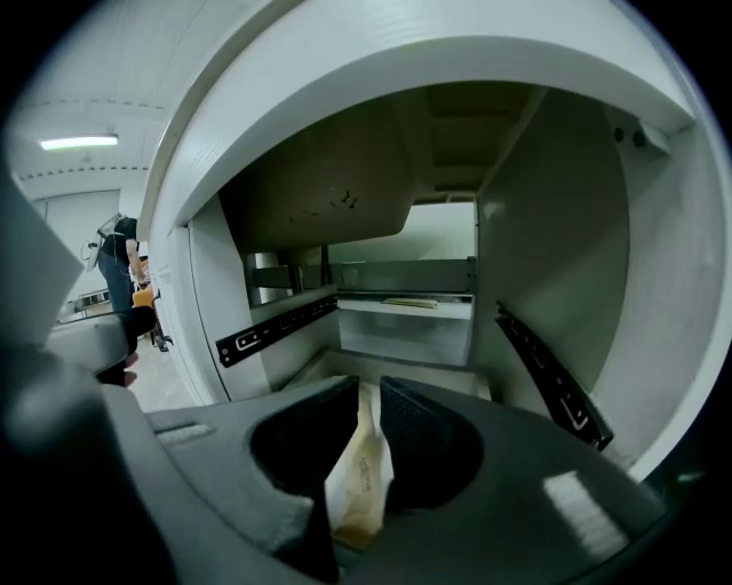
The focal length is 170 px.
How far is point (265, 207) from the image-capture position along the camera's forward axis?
0.16 meters

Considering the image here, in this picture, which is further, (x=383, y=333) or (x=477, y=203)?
(x=383, y=333)

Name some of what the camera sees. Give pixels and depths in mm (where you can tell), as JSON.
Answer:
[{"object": "shallow white drawer", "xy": [406, 326], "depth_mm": 516}, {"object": "pale packet", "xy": [357, 480]}]

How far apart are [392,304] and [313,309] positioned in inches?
14.90

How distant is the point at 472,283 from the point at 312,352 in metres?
0.39

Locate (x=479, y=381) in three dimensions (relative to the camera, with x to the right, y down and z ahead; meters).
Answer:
(0.146, 0.115, 0.184)

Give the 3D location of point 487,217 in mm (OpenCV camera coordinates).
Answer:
(227, -140, 269)

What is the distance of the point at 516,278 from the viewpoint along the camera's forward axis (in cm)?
16.9

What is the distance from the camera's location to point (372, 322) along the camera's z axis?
0.56 meters

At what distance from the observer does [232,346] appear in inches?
5.93

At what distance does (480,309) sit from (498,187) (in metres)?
0.24

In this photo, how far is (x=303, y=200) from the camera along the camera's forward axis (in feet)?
0.48

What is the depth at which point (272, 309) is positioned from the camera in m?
0.20

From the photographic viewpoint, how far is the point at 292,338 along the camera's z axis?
0.754ft

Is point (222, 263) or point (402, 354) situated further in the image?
point (402, 354)

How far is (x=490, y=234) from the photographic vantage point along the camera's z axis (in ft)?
0.86

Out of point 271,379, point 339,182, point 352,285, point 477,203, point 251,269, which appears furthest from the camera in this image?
point 251,269

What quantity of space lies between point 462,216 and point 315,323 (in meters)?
0.53
